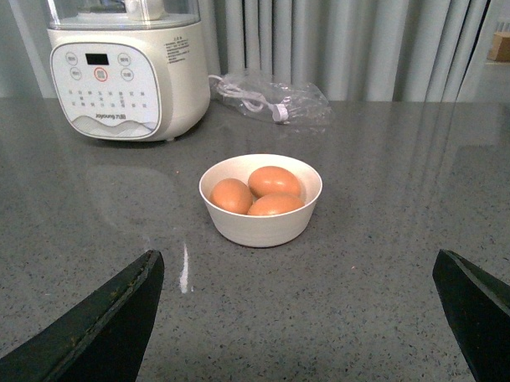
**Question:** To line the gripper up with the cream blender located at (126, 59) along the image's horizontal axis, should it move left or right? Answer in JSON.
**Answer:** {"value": "left"}

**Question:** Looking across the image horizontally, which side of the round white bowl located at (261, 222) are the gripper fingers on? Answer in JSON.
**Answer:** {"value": "right"}

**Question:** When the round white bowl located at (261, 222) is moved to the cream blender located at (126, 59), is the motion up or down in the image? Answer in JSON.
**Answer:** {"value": "up"}

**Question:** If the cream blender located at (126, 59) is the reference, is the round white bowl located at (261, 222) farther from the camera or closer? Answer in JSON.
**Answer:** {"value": "closer"}

